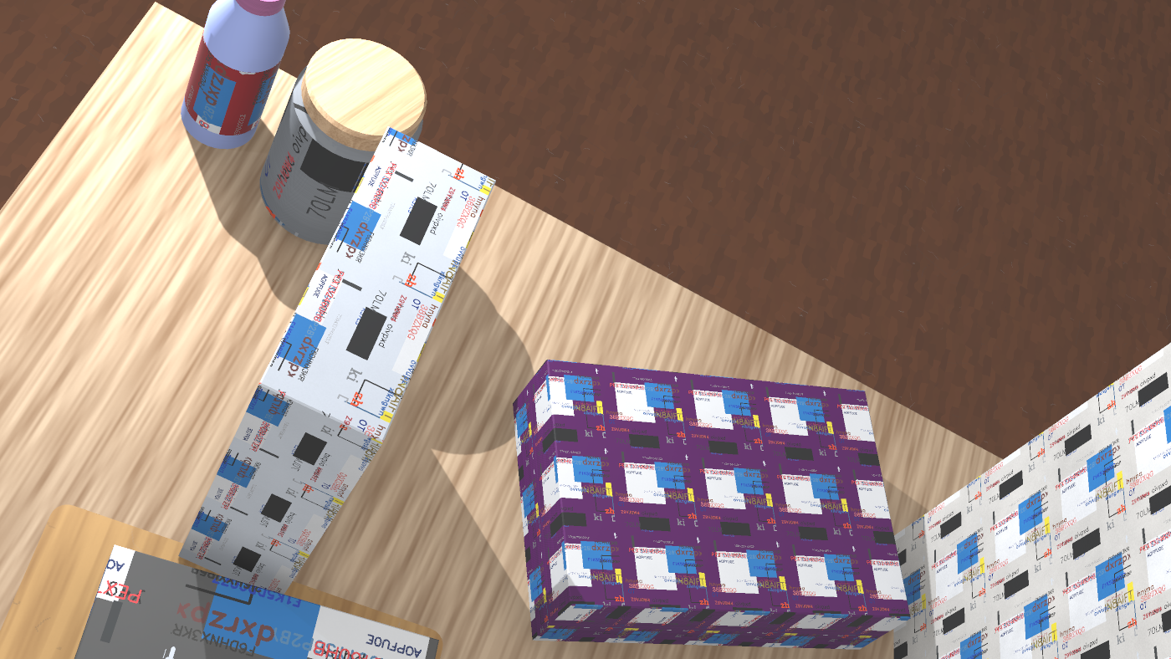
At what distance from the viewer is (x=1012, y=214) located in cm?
238.4

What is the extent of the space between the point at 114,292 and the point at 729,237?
51.81 inches

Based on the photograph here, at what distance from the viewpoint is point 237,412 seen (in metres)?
0.915

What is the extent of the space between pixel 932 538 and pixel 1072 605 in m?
0.162

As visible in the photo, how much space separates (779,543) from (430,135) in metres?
1.202

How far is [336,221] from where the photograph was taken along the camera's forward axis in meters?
0.964

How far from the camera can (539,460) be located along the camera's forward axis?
93.4cm

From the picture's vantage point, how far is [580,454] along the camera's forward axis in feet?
3.006

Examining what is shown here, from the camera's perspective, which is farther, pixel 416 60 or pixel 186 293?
pixel 416 60

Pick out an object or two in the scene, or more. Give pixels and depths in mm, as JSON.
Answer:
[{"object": "box", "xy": [340, 365], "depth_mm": 712}]

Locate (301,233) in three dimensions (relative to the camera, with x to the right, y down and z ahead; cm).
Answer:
(-17.5, -5.9, 97.7)

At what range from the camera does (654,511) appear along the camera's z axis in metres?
0.917

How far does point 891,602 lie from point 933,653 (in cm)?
4.5

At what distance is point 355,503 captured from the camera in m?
0.916

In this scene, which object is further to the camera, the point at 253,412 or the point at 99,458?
the point at 99,458

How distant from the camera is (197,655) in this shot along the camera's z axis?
799mm

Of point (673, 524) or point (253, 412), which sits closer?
point (253, 412)

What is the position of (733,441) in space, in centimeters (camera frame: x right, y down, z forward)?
(9.0, 6.8, 96.2)
